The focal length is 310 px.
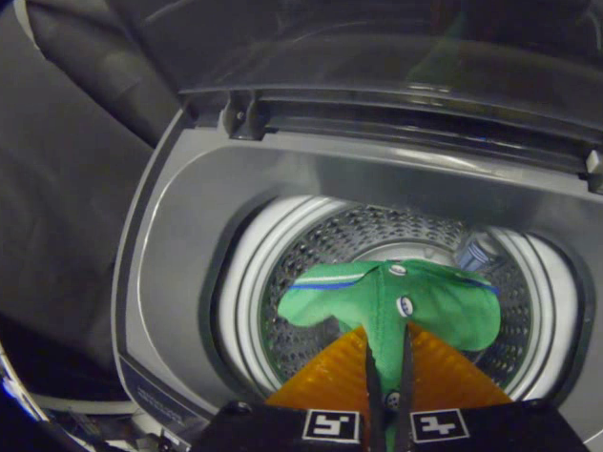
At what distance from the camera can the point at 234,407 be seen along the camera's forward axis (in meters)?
0.074

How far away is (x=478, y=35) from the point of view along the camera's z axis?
0.099 meters

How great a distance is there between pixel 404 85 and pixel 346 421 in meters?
0.177

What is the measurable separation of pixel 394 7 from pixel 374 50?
1.28 inches

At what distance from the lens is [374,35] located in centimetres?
12.3

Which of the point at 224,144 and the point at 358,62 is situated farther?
the point at 224,144

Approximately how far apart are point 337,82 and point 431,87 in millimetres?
56

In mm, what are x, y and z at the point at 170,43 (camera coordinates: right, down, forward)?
(-100, -133, 161)

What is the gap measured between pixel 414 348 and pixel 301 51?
7.02 inches

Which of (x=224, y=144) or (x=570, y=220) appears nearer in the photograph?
(x=570, y=220)

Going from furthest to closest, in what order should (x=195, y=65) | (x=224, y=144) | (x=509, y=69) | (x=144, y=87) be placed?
(x=144, y=87) → (x=224, y=144) → (x=195, y=65) → (x=509, y=69)

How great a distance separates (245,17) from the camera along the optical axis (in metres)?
0.132

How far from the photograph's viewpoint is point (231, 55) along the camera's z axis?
0.166 m

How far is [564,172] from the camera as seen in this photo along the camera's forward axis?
0.138m

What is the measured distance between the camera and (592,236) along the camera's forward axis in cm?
14.6

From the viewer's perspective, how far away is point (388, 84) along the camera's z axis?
15.5 centimetres

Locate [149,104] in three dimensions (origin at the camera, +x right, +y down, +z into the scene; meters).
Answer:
(-0.456, -0.367, 0.743)
